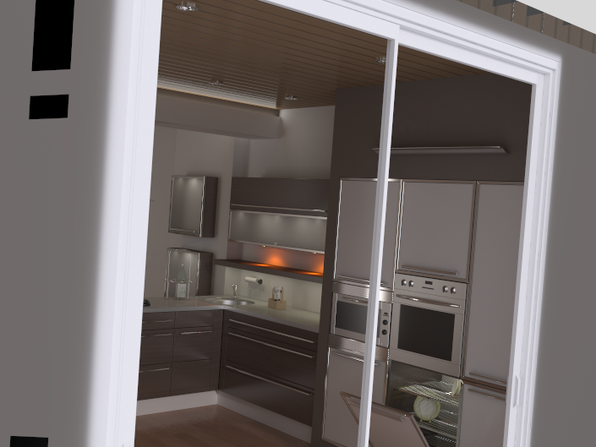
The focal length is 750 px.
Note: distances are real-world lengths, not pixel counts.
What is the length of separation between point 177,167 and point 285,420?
10.5 ft

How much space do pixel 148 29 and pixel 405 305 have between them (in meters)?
3.20

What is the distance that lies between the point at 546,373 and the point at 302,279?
2757mm

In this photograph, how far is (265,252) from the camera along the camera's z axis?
7.05 meters

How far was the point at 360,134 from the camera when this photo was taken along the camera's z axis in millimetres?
5346

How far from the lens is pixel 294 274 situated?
6.28m

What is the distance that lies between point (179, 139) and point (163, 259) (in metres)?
1.39

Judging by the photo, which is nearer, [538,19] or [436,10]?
[436,10]

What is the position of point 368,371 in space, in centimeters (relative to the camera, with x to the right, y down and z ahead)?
(28, 58, 294)

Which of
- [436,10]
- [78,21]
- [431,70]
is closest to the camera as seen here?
[78,21]

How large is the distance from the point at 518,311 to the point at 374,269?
3.53 feet

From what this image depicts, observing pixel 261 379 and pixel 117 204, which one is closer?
pixel 117 204

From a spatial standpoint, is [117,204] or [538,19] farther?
[538,19]

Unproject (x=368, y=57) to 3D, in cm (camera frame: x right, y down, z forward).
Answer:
(41, -96, 436)

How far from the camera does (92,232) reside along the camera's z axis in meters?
2.09

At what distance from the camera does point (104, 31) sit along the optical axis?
6.83 ft

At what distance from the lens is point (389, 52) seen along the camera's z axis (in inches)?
116

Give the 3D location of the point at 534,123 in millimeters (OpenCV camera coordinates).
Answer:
(1146, -483, 3629)

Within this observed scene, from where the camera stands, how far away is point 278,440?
5.77 m

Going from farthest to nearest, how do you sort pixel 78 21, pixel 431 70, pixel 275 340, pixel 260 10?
1. pixel 275 340
2. pixel 431 70
3. pixel 260 10
4. pixel 78 21

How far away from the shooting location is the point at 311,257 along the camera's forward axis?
259 inches

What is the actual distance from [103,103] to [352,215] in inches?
135

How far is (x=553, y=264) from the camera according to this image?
3720 mm
